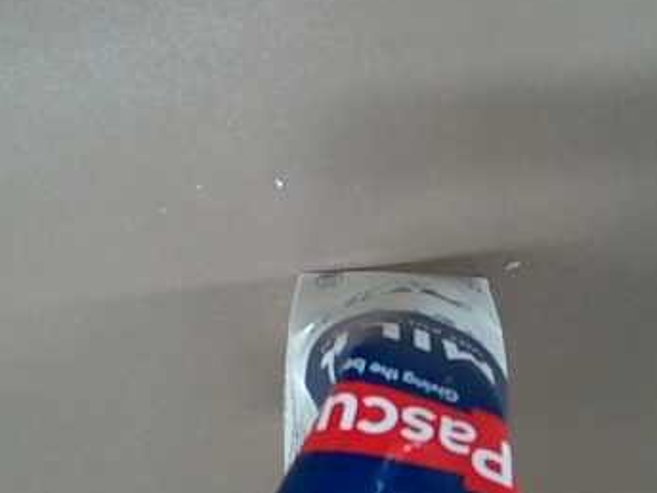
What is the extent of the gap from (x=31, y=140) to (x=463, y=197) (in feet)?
0.532

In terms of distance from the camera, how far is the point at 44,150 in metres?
0.291

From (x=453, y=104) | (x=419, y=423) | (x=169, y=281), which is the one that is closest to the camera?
(x=419, y=423)

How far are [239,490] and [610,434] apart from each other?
16.3 centimetres

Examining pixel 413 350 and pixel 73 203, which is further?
pixel 73 203

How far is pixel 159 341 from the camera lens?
30.5 centimetres

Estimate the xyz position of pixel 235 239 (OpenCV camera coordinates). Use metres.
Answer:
(-0.035, -0.002, 0.294)

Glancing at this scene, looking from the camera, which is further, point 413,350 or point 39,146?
point 39,146

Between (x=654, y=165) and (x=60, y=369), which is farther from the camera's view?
(x=60, y=369)

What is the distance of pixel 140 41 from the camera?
280 millimetres

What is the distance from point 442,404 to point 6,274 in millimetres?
220

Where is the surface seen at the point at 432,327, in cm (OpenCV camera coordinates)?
(2.5, 1.9, 17.3)

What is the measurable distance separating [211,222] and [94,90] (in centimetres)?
6.2

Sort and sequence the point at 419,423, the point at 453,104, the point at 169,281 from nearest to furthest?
the point at 419,423 → the point at 453,104 → the point at 169,281

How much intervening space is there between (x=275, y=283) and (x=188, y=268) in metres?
0.035

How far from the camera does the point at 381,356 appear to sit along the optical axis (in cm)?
15.3

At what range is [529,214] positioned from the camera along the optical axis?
0.285m

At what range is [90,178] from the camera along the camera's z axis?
0.292m

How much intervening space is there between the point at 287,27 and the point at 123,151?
76 mm

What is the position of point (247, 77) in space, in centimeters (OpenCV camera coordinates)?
(-2.9, -6.0, 28.0)

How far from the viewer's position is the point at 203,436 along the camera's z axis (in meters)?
0.313

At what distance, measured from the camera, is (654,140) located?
0.904 feet

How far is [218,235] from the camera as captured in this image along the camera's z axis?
0.294 meters
